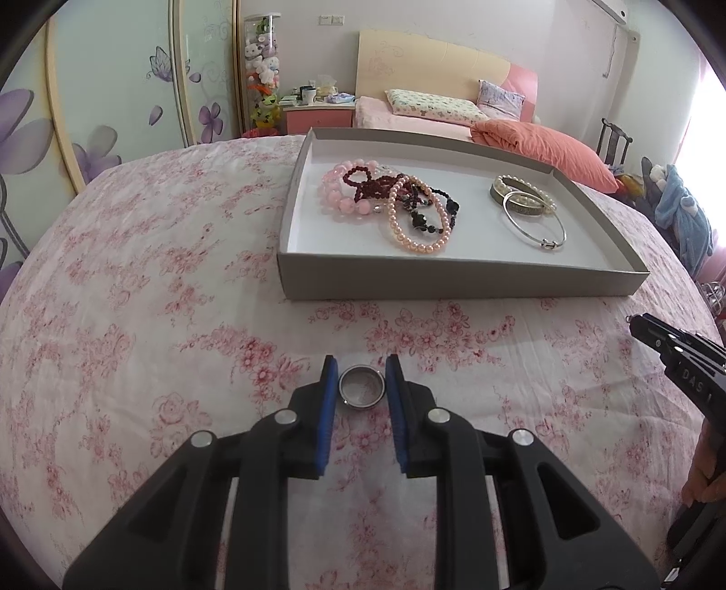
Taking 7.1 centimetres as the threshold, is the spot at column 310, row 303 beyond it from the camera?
Yes.
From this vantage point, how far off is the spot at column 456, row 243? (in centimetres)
19.6 centimetres.
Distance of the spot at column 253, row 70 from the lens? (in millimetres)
1304 millimetres.
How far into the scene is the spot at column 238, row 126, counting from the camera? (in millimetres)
1679 millimetres.
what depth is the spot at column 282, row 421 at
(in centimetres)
7.4 centimetres.
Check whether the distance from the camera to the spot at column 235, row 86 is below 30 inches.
No.
